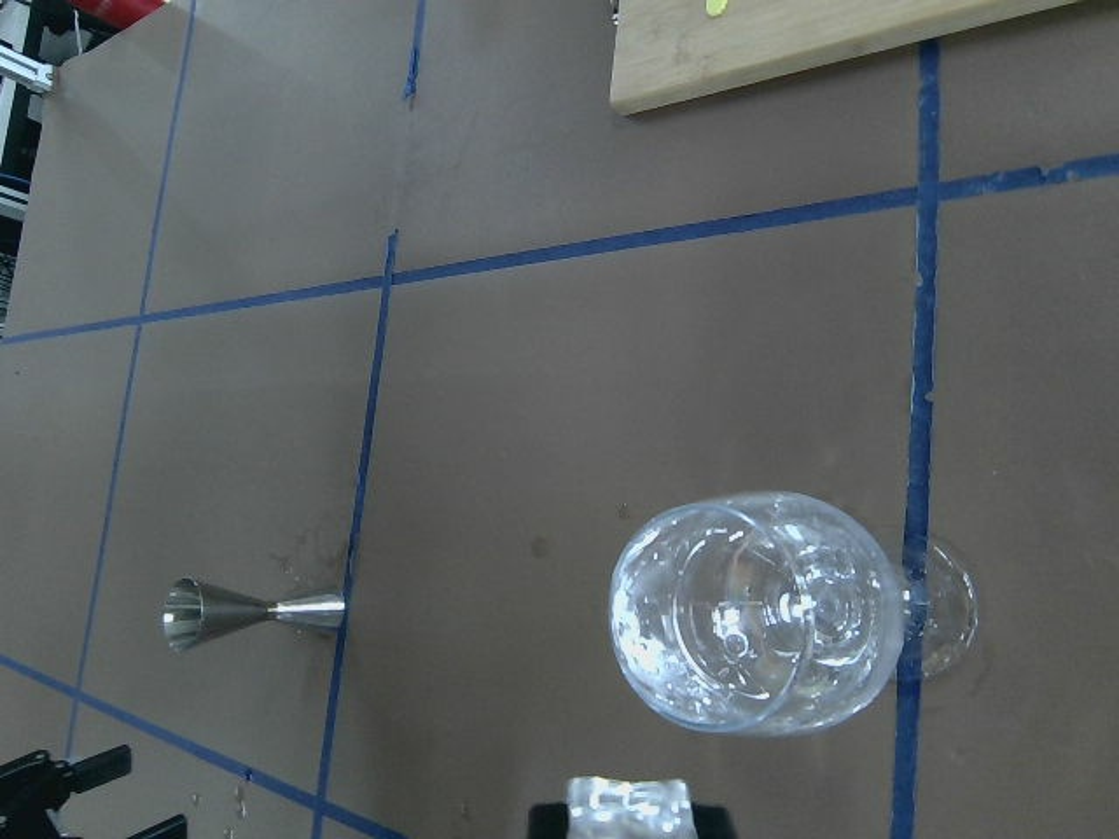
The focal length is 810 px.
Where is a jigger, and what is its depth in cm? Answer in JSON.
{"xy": [200, 610], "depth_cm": 52.5}
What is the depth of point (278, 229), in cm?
74.7
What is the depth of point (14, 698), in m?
0.916
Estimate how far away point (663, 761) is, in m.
0.436
